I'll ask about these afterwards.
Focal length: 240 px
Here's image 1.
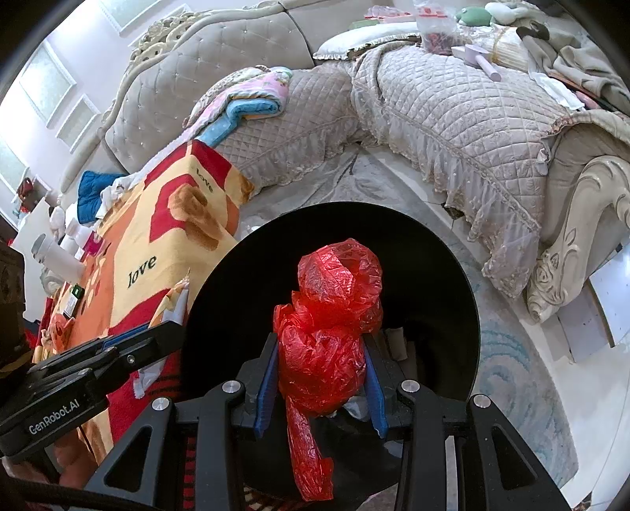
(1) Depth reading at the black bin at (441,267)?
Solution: 13.3 centimeters
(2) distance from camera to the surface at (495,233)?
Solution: 43.9 centimeters
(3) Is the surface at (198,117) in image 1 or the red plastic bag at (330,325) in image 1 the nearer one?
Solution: the red plastic bag at (330,325) in image 1
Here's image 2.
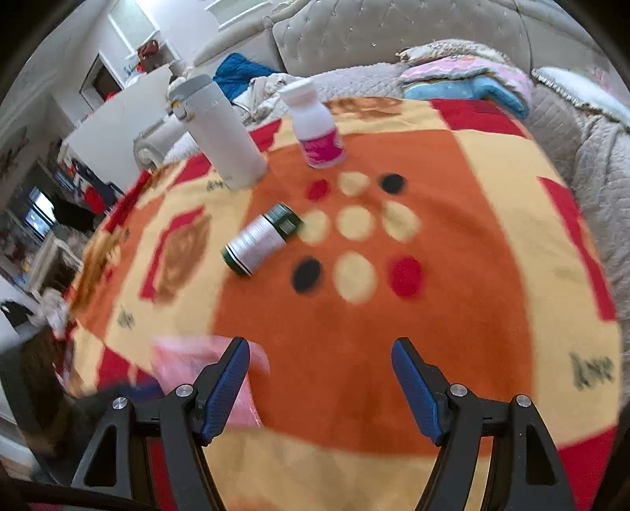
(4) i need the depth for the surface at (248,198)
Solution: 28.4 centimeters
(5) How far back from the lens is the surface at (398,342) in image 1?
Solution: 28.3 centimeters
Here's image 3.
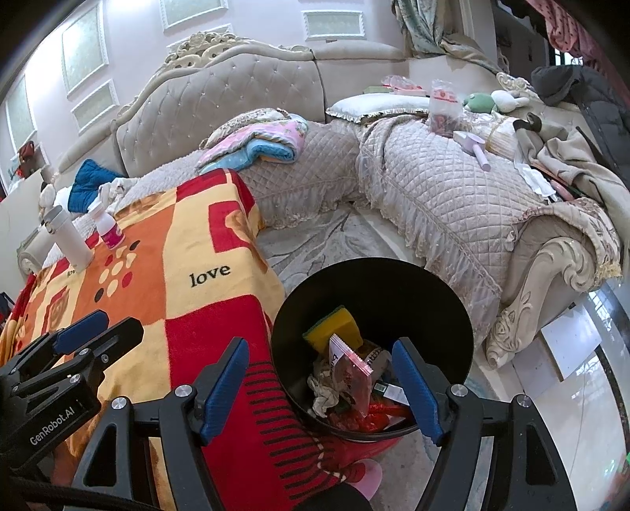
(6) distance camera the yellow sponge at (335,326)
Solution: 29.8 centimeters
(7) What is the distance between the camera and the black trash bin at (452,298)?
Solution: 23.3 centimeters
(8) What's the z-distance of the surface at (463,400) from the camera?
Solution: 6.4 centimeters
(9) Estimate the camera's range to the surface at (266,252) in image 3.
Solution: 106.5 centimeters
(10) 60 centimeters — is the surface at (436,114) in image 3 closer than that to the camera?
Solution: no
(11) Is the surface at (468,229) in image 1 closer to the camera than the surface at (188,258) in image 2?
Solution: no
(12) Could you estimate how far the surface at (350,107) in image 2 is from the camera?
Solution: 33.6 centimeters
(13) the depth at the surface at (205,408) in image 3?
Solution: 6.7 centimeters
